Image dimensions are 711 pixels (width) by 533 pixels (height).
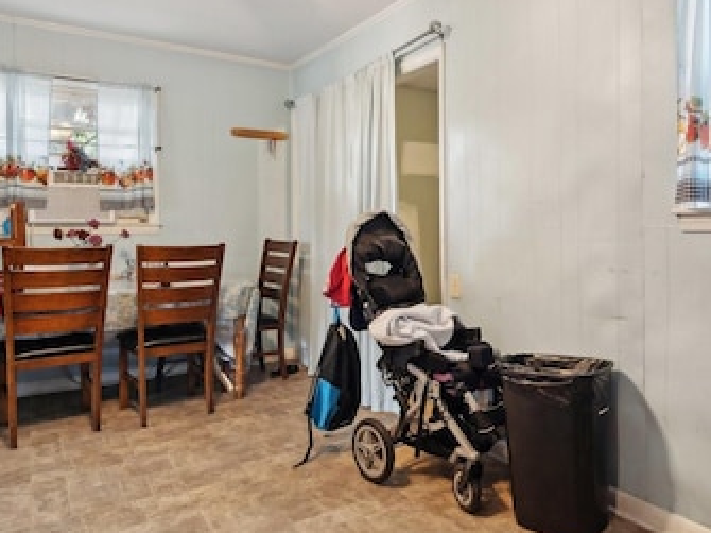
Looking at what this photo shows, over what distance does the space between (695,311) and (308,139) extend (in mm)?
3448

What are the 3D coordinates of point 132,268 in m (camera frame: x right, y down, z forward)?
(-1.48, -0.01, 4.51)

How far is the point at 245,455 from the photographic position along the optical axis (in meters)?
3.13

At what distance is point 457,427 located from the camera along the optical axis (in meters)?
2.39

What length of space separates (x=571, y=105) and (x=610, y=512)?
1.64m

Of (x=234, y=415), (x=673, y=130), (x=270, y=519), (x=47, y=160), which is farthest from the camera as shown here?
(x=47, y=160)

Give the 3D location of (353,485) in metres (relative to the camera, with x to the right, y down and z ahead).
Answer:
(0.02, 0.94, 2.68)

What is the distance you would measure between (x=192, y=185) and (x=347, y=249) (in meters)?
2.58

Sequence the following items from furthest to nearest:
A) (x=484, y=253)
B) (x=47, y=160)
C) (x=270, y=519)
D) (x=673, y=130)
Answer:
(x=47, y=160), (x=484, y=253), (x=270, y=519), (x=673, y=130)

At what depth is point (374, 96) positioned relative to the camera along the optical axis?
3.73 metres

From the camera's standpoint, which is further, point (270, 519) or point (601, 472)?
point (270, 519)

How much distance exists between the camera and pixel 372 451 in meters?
2.66

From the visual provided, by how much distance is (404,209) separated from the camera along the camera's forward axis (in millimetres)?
4214

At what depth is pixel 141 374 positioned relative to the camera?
372 centimetres

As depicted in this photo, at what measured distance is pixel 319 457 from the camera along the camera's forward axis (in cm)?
303

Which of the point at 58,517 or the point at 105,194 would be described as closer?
the point at 58,517

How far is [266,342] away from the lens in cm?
512

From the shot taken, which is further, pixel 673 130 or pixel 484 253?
pixel 484 253

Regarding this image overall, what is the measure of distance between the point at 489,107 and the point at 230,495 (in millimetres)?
2085

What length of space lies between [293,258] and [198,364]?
3.11ft

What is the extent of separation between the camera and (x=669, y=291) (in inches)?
76.8

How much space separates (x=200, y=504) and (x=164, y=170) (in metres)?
2.98

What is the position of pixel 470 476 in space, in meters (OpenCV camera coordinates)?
(0.45, 0.80, 2.29)
